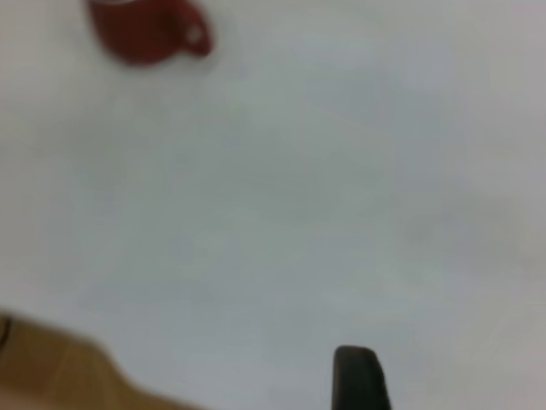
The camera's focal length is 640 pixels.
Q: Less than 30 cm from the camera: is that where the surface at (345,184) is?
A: Nope
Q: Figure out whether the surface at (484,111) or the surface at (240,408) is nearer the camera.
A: surface at (240,408)
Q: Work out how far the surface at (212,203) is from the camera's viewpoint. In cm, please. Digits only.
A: 55.1
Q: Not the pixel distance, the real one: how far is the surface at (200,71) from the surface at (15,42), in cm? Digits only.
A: 18.3
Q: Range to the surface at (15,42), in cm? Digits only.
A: 61.8
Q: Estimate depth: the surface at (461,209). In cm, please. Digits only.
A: 54.9
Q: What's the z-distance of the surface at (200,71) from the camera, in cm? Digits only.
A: 60.4
